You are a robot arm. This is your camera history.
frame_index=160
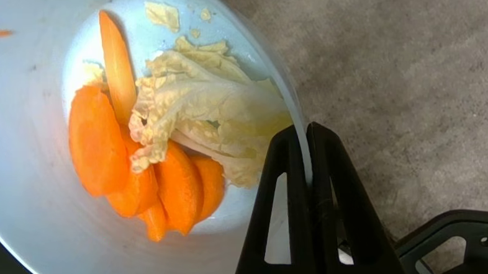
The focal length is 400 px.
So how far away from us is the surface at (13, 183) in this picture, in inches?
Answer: 6.2 in
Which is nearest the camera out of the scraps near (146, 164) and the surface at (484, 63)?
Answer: The scraps near (146, 164)
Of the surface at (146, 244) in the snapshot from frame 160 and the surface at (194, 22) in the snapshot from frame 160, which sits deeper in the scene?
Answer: The surface at (146, 244) in the snapshot from frame 160
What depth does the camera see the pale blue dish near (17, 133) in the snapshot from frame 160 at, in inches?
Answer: 6.3 in
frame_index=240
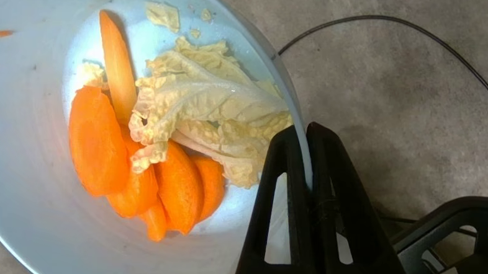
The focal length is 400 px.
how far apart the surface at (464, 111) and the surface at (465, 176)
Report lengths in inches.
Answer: 4.8 in
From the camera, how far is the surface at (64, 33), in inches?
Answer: 5.7 in
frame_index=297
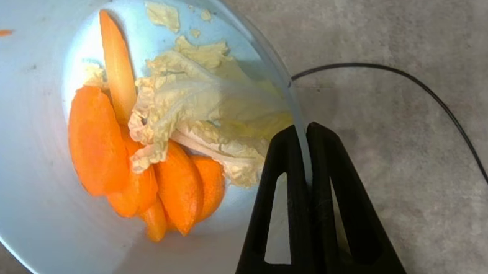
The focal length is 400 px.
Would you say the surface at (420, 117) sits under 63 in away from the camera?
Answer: Yes
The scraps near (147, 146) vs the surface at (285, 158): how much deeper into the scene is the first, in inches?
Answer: 1.1 in
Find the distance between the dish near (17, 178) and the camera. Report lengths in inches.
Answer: 5.6 in
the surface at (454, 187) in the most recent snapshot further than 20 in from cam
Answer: Yes
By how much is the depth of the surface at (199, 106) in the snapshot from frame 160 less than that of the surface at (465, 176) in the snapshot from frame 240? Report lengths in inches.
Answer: 22.0 in
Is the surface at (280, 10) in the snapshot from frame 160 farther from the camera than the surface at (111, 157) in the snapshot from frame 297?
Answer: Yes
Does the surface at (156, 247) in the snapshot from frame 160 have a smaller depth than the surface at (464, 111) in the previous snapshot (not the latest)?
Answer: Yes
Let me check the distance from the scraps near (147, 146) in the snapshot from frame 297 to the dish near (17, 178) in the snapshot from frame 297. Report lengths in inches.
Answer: 1.9 in
